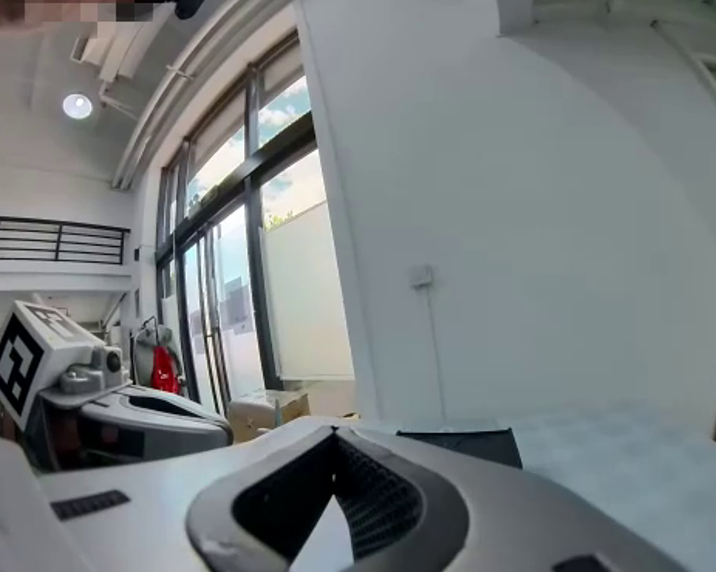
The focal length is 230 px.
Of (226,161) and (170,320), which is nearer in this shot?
(226,161)

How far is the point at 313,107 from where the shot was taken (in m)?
1.338

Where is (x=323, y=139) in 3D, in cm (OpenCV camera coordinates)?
(-18.4, -85.4, 126.5)

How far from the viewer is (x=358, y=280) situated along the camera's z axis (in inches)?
42.91

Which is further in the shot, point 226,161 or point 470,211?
point 226,161

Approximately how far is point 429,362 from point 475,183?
76.4 cm

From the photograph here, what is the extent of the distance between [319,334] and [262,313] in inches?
22.38

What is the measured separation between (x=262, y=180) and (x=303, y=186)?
0.538m

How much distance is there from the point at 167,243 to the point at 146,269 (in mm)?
668

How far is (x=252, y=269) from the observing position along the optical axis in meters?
1.875

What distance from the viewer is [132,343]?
2117 mm

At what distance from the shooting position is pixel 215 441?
0.367 ft

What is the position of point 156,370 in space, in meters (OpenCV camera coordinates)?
(-2.261, 0.886, 1.975)

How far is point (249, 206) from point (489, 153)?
1.846 metres

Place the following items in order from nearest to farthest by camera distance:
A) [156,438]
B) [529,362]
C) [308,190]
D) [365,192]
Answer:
[156,438], [529,362], [365,192], [308,190]

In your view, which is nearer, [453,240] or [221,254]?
[453,240]

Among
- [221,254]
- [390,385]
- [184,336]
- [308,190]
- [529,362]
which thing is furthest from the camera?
[184,336]

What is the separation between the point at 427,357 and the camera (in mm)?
924

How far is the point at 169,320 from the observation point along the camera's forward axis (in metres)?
2.743

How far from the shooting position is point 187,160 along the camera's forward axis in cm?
300.3

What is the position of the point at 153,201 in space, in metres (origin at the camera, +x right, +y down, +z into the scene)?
(-3.528, -1.620, 3.220)

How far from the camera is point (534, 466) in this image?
1.060 ft

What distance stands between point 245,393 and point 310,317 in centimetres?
110.5
